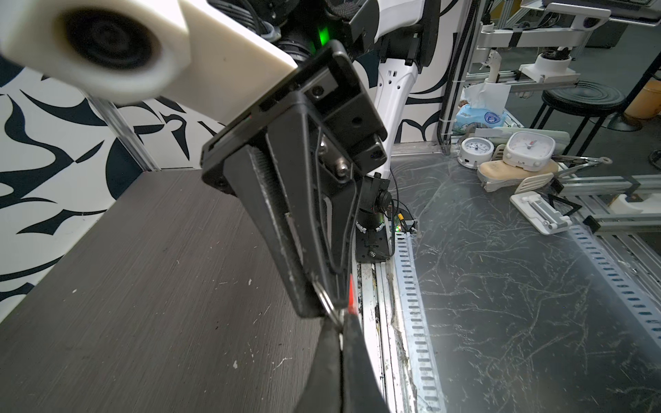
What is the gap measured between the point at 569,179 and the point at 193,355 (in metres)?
0.885

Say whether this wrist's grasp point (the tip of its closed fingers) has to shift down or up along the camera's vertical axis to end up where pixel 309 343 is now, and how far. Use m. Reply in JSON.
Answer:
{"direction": "down", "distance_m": 0.180}

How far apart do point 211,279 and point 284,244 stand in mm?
483

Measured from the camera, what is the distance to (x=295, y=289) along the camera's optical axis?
0.095 metres

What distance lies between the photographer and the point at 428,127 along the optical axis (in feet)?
2.413

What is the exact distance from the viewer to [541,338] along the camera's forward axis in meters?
0.361

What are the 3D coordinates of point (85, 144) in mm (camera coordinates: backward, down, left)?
(-655, -139, 722)

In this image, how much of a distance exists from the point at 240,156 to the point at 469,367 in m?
0.425

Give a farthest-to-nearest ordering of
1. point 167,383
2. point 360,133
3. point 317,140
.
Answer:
point 167,383, point 360,133, point 317,140

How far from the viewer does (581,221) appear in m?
0.500

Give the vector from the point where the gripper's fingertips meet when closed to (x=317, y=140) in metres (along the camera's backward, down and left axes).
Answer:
(-0.013, -0.076, 0.009)

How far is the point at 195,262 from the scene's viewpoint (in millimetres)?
521

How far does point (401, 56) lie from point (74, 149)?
86.9cm

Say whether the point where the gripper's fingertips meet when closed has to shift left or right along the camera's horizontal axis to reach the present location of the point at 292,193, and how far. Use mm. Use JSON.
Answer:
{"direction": "left", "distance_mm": 19}

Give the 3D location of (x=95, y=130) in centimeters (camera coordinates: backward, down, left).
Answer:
(-68.4, -18.4, 72.3)

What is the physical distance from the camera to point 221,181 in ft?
0.416

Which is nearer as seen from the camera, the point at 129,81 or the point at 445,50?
the point at 129,81

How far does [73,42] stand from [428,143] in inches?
31.01

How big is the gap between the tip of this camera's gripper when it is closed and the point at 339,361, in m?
0.023

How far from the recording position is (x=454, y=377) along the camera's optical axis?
340 mm

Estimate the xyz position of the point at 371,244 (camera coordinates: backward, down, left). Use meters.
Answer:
(-0.491, 0.094, -0.070)

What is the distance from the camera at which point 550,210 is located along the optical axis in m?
0.502

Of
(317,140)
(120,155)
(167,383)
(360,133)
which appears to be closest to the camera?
(317,140)

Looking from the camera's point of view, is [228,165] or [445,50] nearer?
[228,165]

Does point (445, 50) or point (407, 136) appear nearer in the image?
point (445, 50)

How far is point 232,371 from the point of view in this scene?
1.224 feet
